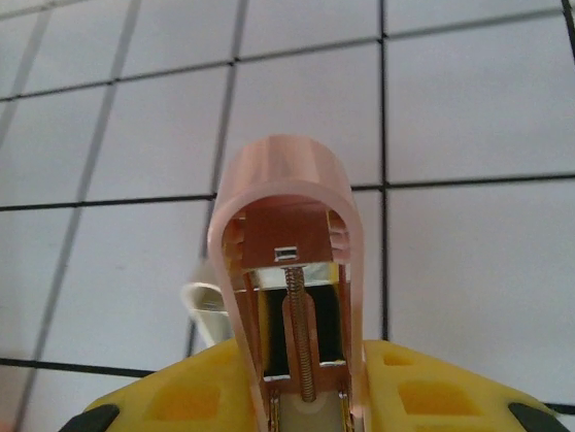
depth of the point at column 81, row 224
26.7 cm
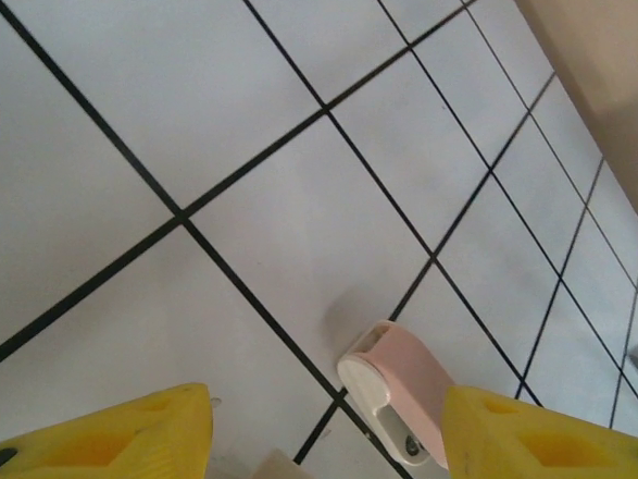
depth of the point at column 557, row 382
28.3 cm
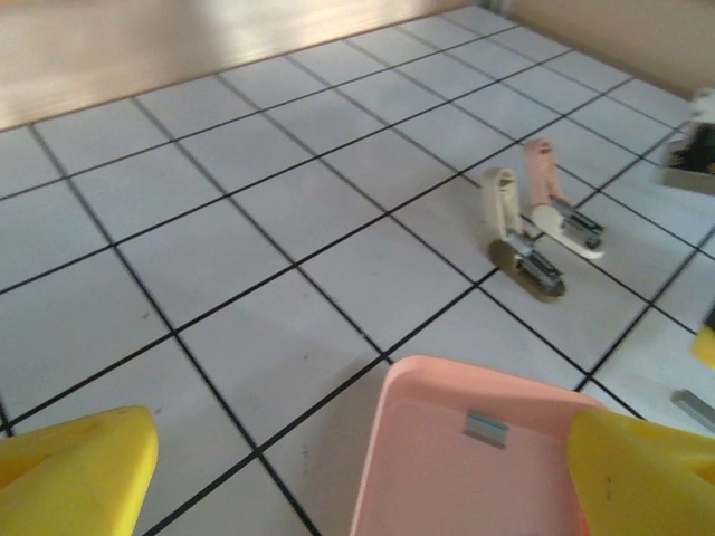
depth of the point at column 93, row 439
7.5 cm
